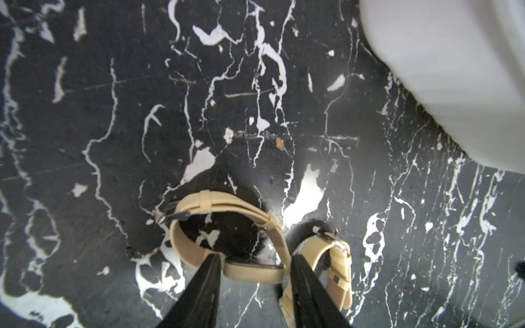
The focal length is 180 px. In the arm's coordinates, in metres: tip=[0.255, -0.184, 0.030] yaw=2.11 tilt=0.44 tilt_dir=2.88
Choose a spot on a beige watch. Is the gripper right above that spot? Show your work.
Beige watch: pixel (323, 242)
Where the gripper would land: (246, 239)
Error right in the picture: about 0.050 m
Error up in the picture: about -0.006 m
Picture right, in the arm's axes = (cos(yaw), sin(yaw)) = (cos(2.11), sin(2.11)) = (-0.513, 0.858)
Picture up, in the arm's axes = (-sin(yaw), cos(yaw)) = (-0.858, -0.513)
Move = error right * picture right + error up * picture up = 0.050 * (-0.513, 0.858) + (-0.006) * (-0.858, -0.513) = (-0.021, 0.046) m
New position = tip + move = (0.255, -0.184) + (-0.021, 0.046) = (0.234, -0.138) m
Distance to move = sqrt((-0.021)^2 + 0.046^2) = 0.051 m
Lined up (within 0.02 m)? 0.051 >= 0.02, so no
